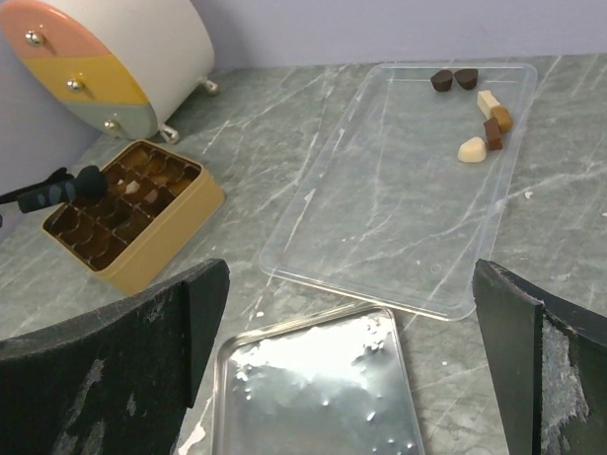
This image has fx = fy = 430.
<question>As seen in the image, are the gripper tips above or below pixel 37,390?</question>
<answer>above</answer>
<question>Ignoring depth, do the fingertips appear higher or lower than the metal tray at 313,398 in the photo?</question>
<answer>higher</answer>
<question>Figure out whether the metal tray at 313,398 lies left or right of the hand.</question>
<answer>left</answer>
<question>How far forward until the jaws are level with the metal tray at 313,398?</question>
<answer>approximately 4.2 centimeters</answer>
